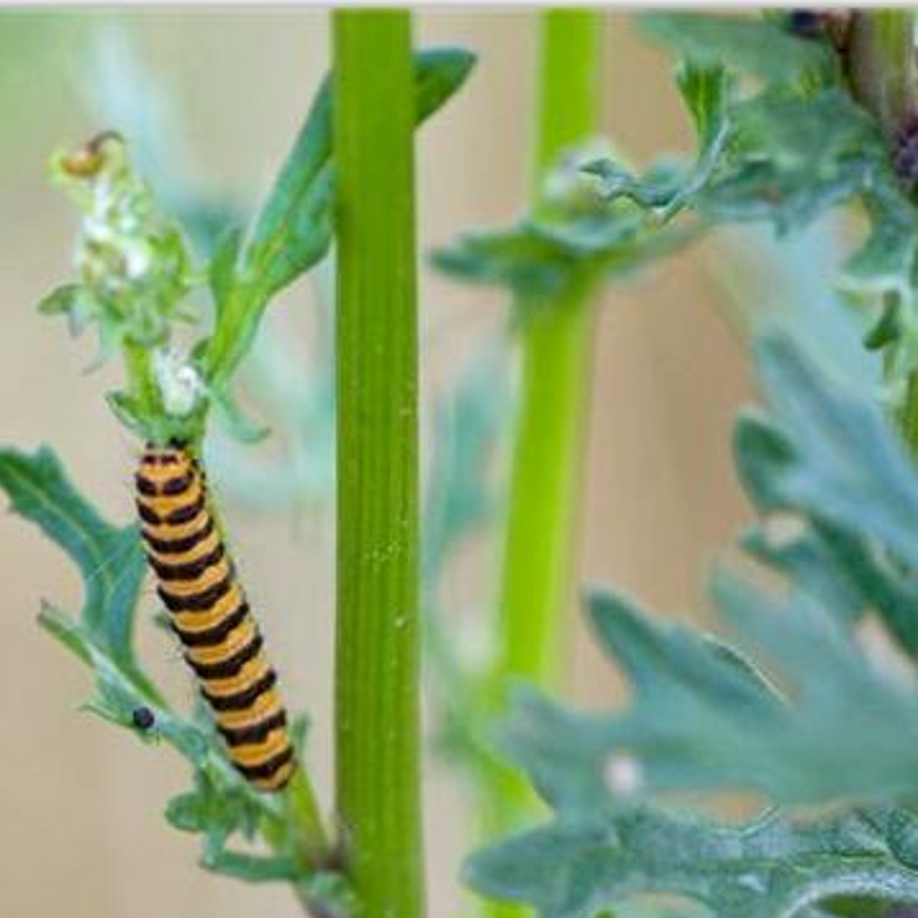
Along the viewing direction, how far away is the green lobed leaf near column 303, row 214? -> Close to 9.5 inches.
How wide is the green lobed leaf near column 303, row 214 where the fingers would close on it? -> Around 0.2 inches, I'd say.
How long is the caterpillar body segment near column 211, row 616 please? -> Probably 0.9 inches.
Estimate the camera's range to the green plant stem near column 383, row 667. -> 9.6 inches.
